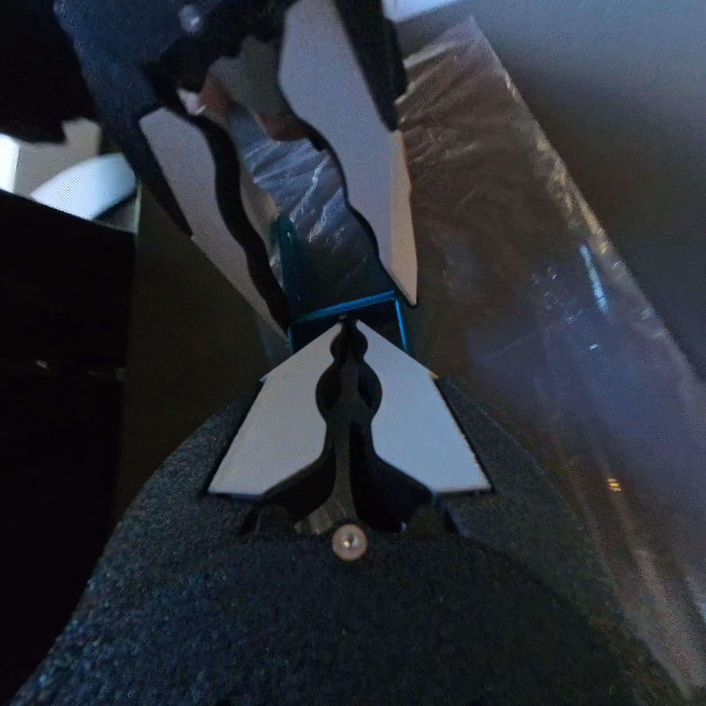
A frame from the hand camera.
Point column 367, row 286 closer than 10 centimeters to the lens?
nope
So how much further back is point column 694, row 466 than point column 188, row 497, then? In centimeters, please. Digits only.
5.0
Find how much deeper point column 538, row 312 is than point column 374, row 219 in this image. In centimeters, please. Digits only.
2.8
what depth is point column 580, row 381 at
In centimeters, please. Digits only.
12.8
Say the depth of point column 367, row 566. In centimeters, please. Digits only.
4.9
